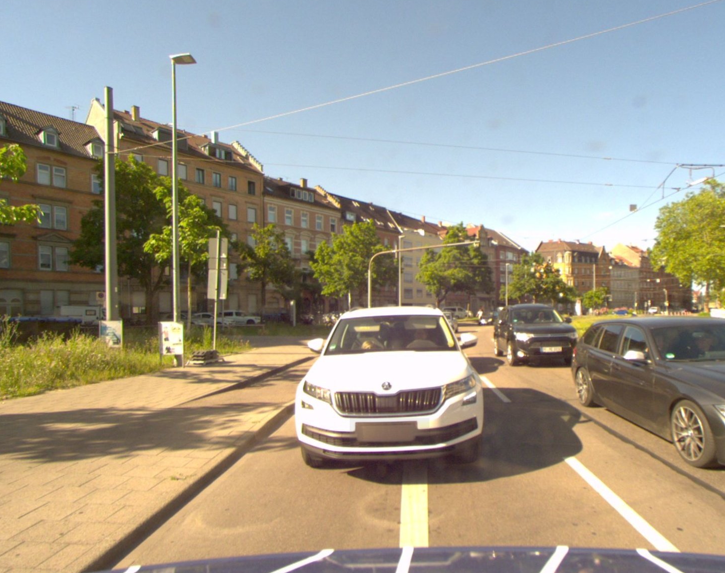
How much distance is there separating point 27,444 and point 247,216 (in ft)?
173

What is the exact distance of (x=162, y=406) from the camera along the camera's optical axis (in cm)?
845

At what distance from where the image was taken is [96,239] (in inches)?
1198

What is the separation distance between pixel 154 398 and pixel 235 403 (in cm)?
162

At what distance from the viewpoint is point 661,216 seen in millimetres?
55667

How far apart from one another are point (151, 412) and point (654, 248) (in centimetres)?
6214

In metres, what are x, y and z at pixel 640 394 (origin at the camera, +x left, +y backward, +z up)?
(-3.17, -4.77, -1.21)

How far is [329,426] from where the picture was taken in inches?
156

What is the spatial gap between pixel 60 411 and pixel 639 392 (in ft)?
28.4

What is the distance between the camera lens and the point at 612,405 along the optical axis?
5.57m

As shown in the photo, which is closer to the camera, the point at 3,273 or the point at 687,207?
the point at 3,273

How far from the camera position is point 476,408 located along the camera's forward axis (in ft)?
13.5

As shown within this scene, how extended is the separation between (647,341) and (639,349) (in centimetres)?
53

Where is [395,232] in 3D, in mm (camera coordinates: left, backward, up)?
(-6203, -76810, 8795)

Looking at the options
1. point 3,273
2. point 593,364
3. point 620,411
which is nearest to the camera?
point 620,411

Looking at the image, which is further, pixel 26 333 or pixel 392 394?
pixel 26 333

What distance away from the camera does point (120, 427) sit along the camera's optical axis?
6.87 metres

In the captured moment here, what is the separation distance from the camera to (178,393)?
965cm

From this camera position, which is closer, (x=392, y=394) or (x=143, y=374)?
(x=392, y=394)

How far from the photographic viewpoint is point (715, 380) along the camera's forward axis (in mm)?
4206

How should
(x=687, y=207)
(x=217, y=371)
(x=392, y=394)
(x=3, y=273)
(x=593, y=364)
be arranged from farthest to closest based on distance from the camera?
(x=687, y=207) → (x=3, y=273) → (x=217, y=371) → (x=593, y=364) → (x=392, y=394)

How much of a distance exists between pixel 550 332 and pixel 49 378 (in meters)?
11.2

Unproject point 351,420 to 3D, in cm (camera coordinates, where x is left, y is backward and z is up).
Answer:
(6, -389, -116)
